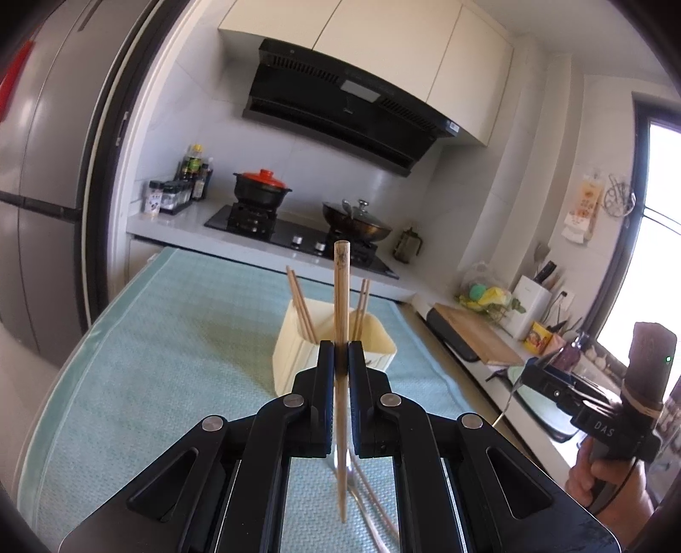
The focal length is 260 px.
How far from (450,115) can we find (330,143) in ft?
1.89

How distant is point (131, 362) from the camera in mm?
295

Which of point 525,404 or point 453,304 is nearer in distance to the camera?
point 525,404

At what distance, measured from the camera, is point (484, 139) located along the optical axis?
37.91 inches

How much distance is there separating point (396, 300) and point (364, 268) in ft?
0.58

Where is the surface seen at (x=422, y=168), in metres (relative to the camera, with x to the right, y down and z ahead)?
(0.476, -0.645, 1.349)

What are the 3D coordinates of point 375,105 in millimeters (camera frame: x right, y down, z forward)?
(164, -775, 963)

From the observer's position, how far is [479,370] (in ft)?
1.94

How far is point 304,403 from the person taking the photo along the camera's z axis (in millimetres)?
78

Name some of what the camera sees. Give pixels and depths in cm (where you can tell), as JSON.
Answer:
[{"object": "teal mat", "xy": [169, 362], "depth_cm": 33.5}, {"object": "wooden chopstick", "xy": [342, 289]}, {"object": "cream utensil holder", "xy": [294, 352], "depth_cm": 34.5}]

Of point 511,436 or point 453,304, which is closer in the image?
point 511,436

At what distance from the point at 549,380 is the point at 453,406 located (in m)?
0.40

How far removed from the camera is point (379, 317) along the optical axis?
30.70 inches

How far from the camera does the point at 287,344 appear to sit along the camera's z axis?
0.37 meters

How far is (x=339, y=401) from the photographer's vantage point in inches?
4.36

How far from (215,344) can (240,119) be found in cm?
111.1

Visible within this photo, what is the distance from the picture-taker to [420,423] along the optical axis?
2.62 inches

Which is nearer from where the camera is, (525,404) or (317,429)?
(317,429)
